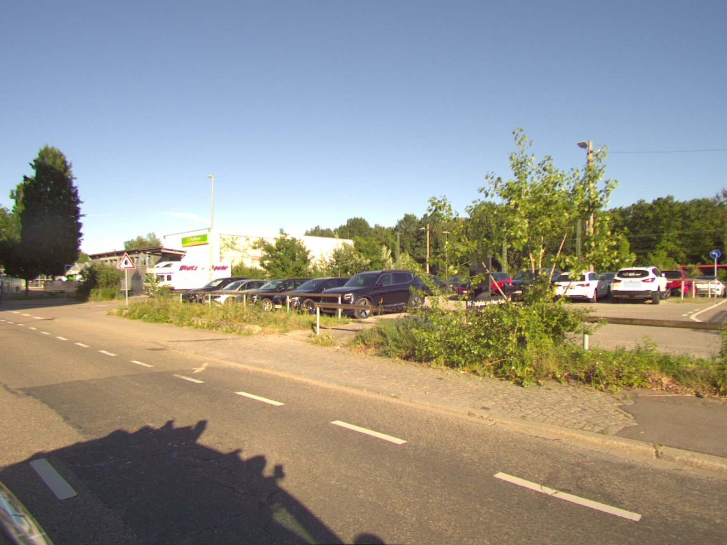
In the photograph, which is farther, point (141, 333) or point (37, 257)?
point (37, 257)

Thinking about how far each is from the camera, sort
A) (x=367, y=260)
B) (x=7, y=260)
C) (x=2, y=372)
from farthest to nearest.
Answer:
(x=7, y=260), (x=367, y=260), (x=2, y=372)

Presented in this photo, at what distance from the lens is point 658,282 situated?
62.9 feet

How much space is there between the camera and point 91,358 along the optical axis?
1063cm

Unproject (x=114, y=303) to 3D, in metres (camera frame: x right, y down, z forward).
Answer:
(-22.77, 2.75, 41.28)

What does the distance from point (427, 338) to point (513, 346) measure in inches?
80.9

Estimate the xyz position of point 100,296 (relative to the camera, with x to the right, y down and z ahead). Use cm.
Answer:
(-2442, 214, 4194)

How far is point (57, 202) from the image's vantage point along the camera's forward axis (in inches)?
1744

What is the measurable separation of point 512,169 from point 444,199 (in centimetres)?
122

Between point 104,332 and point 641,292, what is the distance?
21556mm

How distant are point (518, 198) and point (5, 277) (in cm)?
7483

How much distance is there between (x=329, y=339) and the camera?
12.1m

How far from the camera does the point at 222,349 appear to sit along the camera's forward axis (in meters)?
11.7

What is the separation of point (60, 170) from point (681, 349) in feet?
171

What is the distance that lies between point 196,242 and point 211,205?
3032 centimetres

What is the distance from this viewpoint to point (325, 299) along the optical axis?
15183mm

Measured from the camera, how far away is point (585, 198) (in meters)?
7.69

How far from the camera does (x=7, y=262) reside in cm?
5165

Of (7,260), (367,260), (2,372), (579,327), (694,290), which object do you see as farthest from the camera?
(7,260)

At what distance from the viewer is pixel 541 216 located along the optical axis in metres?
7.35

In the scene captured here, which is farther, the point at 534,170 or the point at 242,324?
the point at 242,324

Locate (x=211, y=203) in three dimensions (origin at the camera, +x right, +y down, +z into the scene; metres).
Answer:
(-10.37, -4.58, 30.77)

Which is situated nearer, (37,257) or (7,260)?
(37,257)
